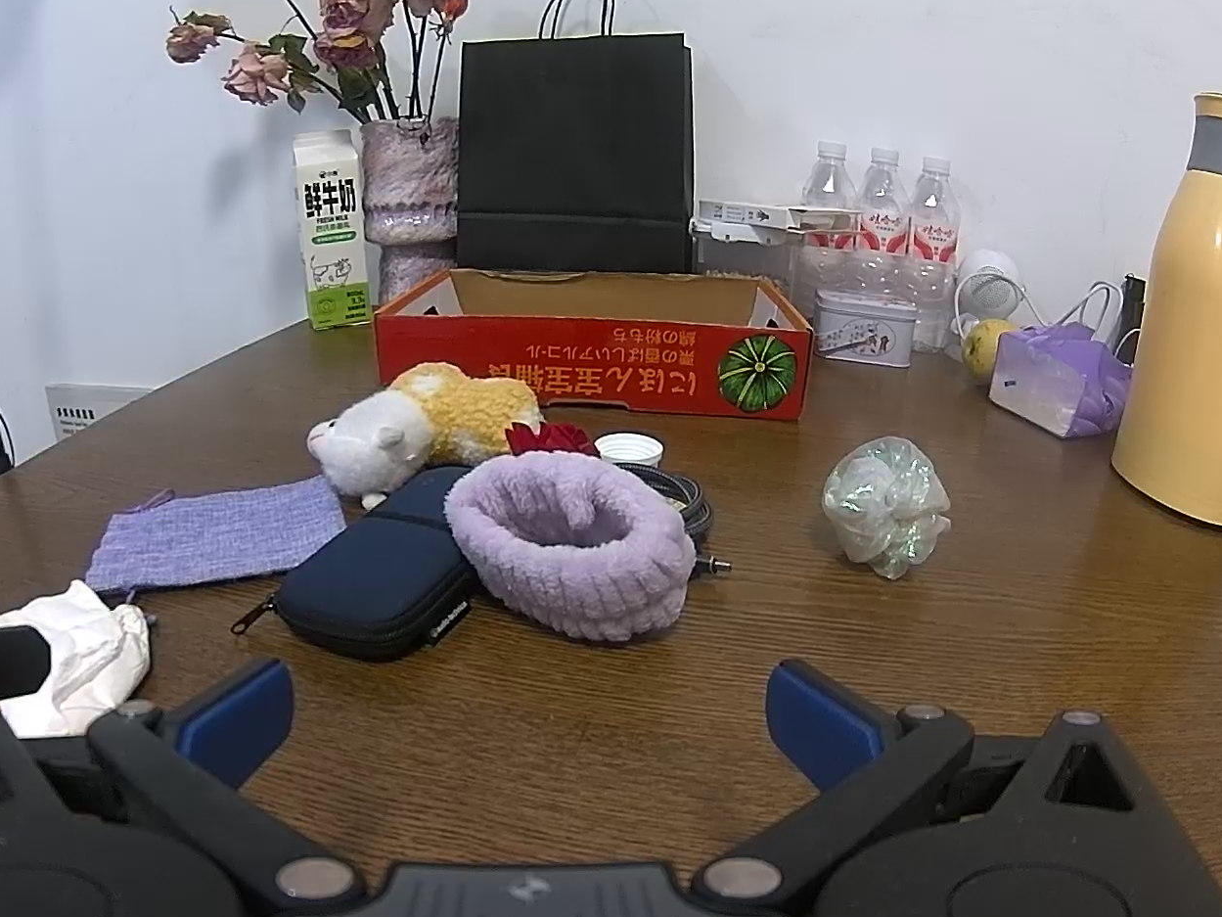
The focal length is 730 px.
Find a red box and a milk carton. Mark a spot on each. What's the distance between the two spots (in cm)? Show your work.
Red box: at (641, 342), depth ≈ 50.7 cm
Milk carton: at (326, 156), depth ≈ 73.5 cm
Offset across the image ≈ 41.3 cm
Depth offset = 73.5 - 50.7 = 22.8 cm
Total distance = √(offset across the image² + depth offset²) = √(41.3² + 22.8²) = 47.2 cm
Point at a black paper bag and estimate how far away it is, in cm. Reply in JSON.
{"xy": [576, 134], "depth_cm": 69.1}
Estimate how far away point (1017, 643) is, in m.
0.275
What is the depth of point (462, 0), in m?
0.564
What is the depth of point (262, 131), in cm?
89.4
